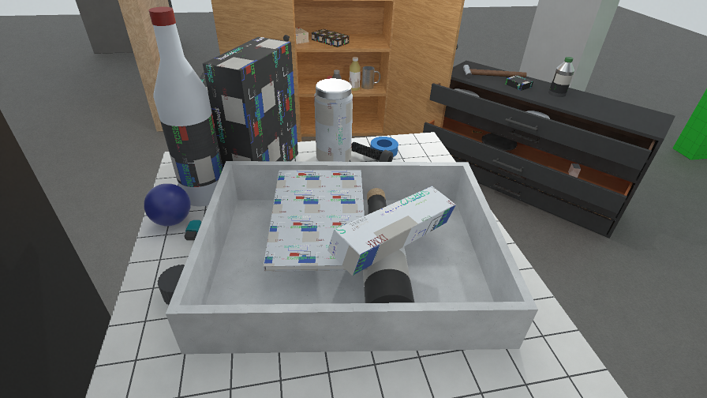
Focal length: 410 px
Would you say the jar @ (x=333, y=120) lies more than 34 cm from where the camera is? (Y/N)
Y

Can you measure the jar @ (x=333, y=120) to the book @ (x=311, y=218)? In cm, please.
around 23.4 cm

is the camera less than 100 cm away from the ball @ (x=166, y=204)
(Y/N)
Y

Checking: how far is the book @ (x=311, y=218) from my camera right now? In cm, please.
around 57.5 cm

